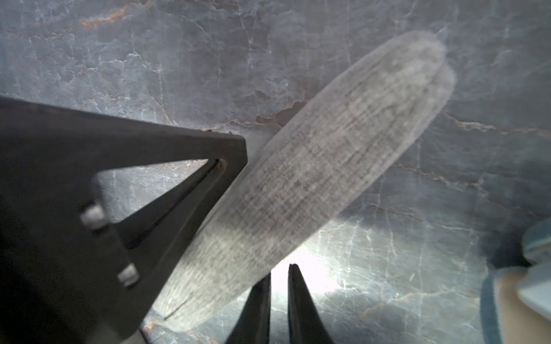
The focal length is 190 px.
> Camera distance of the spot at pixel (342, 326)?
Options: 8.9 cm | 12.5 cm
12.5 cm
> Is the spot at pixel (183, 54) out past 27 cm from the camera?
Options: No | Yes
No
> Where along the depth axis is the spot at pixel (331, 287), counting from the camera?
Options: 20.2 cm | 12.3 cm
12.3 cm
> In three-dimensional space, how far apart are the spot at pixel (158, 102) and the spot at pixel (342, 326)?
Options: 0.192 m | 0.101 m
0.192 m
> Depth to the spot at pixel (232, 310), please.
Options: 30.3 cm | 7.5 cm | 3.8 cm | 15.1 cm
15.1 cm
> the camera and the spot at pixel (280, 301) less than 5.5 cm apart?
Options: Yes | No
No
